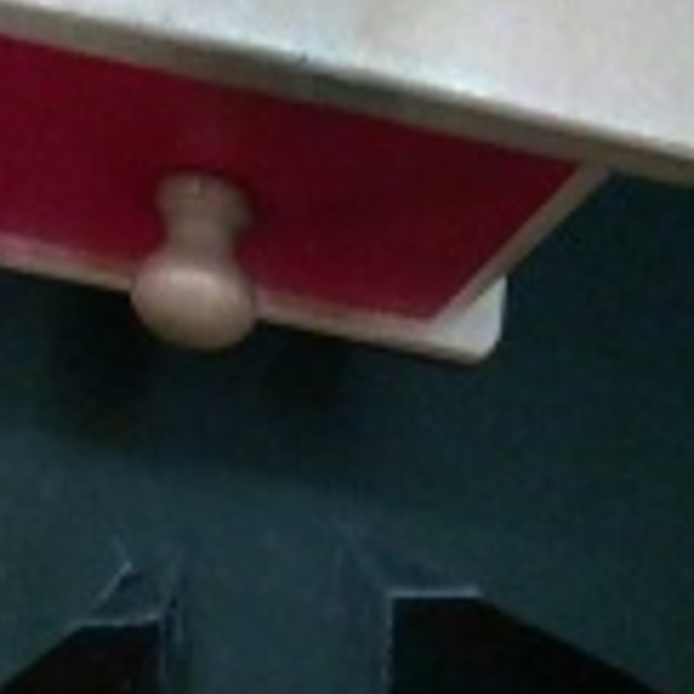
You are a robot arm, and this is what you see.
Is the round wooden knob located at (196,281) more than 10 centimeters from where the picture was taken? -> yep
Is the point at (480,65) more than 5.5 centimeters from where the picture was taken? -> yep
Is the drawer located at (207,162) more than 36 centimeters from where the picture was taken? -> nope
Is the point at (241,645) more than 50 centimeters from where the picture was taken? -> nope
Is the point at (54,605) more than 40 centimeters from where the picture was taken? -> nope
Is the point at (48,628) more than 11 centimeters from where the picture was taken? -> yep
